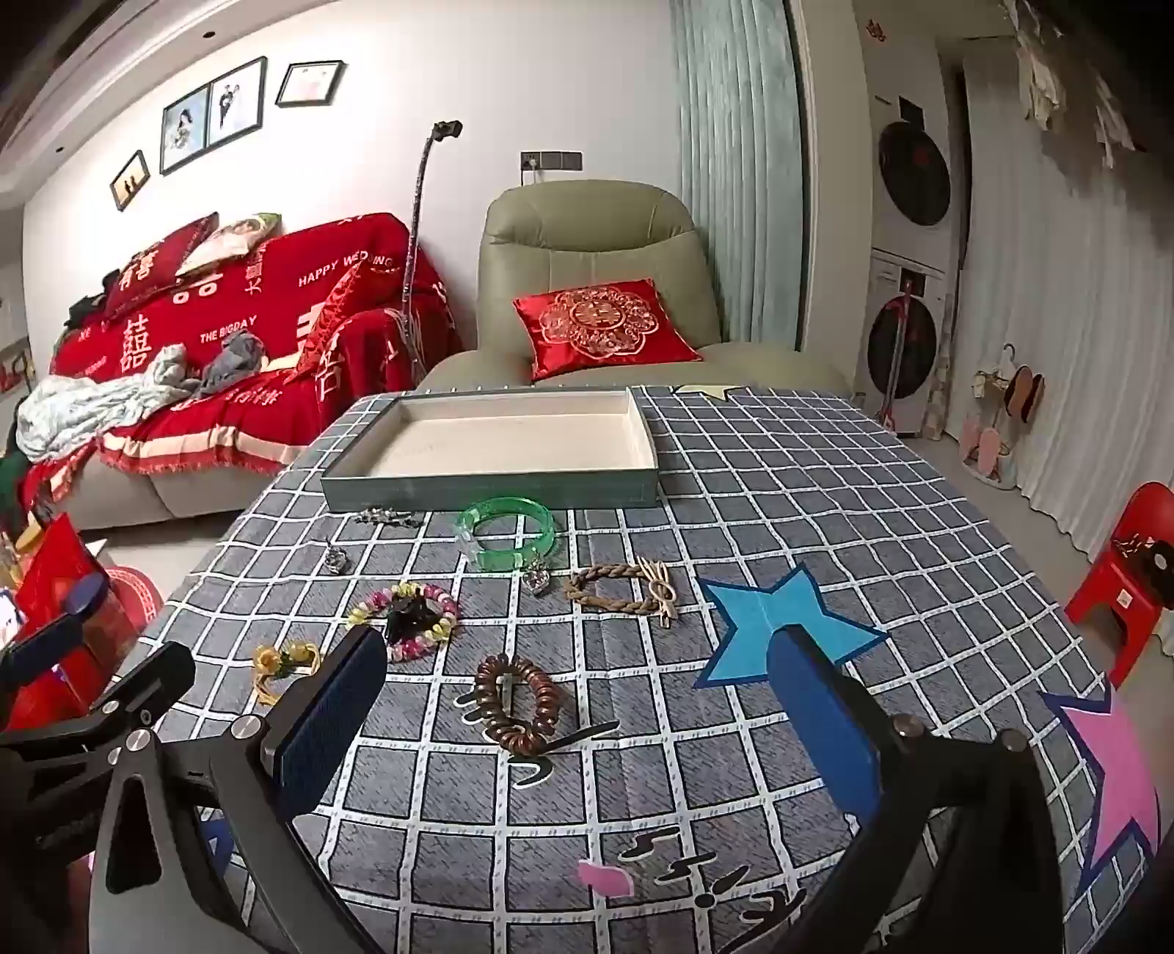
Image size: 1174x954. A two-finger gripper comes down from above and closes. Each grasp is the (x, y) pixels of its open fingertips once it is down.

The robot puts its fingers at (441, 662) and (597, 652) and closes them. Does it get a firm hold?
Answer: No

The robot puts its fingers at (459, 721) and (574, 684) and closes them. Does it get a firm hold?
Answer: Yes

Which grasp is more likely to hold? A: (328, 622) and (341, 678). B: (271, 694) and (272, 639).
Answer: B

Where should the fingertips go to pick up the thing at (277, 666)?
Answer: [[275, 683], [281, 647]]

